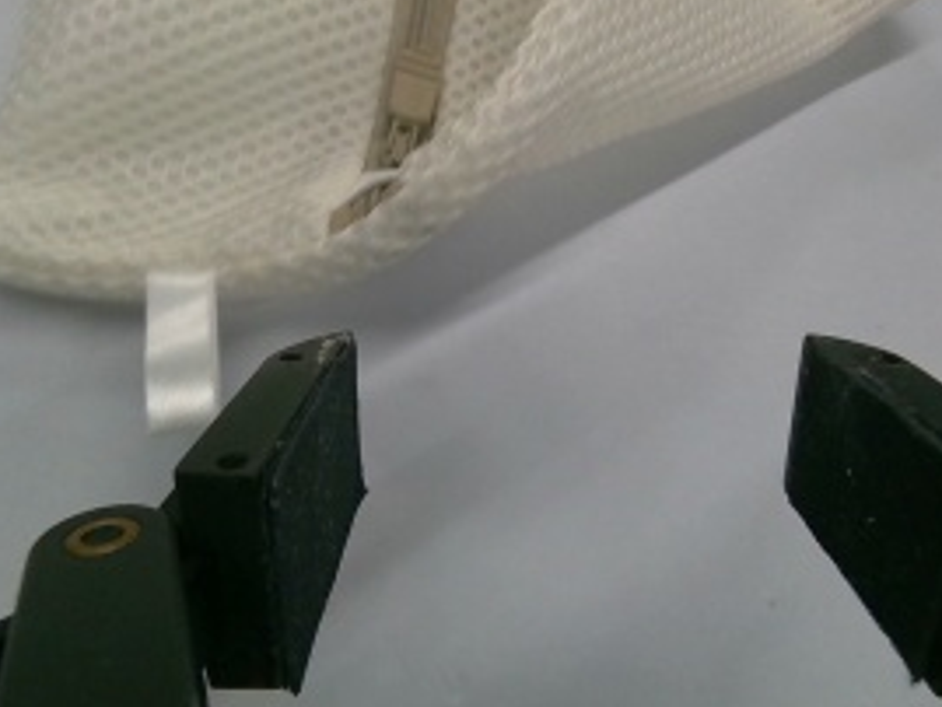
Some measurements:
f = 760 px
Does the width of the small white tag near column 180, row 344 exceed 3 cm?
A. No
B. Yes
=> A. No
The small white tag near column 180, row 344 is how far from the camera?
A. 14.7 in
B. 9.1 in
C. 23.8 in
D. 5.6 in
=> D. 5.6 in
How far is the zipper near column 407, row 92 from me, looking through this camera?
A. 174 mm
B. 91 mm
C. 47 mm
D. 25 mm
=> A. 174 mm
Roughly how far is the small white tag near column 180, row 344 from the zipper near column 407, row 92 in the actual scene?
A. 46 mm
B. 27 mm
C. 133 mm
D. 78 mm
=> D. 78 mm
